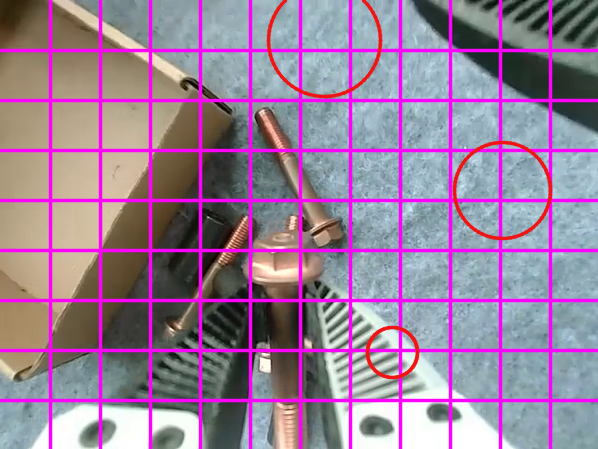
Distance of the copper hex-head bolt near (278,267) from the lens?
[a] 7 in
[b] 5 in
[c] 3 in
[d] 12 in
b
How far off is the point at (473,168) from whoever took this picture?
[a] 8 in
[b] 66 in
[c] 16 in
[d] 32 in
a
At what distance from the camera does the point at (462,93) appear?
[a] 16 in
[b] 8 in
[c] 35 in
b
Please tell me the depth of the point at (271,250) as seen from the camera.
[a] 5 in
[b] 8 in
a
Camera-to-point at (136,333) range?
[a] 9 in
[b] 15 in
a
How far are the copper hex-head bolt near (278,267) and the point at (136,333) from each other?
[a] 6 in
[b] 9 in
a
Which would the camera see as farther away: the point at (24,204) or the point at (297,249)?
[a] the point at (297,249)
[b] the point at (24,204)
b
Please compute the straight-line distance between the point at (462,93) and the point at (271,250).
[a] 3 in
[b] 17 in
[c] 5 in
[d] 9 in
c
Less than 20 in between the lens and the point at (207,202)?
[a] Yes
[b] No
a
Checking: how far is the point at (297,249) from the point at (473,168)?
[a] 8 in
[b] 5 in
b
